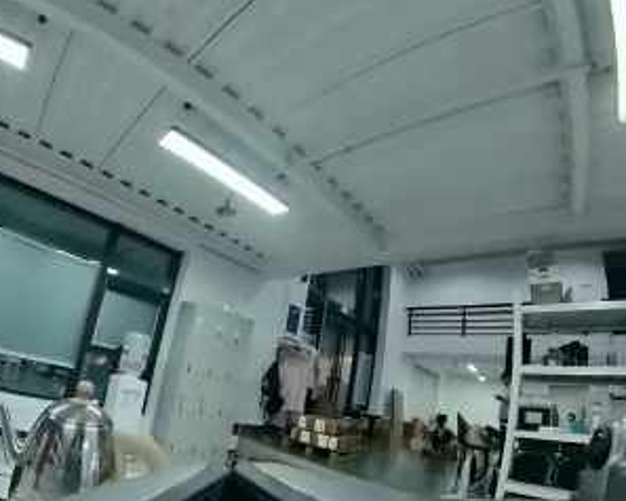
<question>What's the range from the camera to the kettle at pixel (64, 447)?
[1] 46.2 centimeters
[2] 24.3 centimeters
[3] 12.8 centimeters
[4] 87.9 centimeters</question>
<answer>[2]</answer>
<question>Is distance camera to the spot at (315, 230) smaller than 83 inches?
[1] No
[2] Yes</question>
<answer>[1]</answer>
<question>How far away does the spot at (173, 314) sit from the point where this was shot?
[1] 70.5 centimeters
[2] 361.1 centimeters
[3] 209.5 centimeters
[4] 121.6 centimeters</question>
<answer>[2]</answer>
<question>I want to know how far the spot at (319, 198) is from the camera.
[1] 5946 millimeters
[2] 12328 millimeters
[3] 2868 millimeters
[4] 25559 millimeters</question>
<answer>[3]</answer>
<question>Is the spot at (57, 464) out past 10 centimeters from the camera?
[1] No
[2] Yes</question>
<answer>[2]</answer>
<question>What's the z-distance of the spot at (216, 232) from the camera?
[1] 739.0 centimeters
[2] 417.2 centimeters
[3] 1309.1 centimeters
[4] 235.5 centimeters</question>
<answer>[2]</answer>
